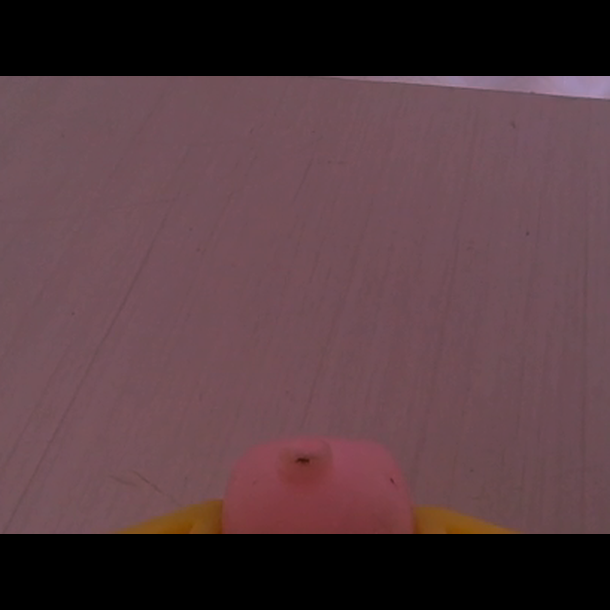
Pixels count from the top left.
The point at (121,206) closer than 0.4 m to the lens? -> yes
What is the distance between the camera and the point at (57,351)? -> about 0.147 m
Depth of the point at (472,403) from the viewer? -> about 0.125 m
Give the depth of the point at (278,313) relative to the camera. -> about 0.145 m
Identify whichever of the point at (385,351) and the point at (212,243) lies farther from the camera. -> the point at (212,243)
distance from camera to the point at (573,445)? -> about 0.118 m
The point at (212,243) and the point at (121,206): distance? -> about 0.033 m
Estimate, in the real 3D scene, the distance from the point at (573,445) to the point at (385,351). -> about 0.044 m
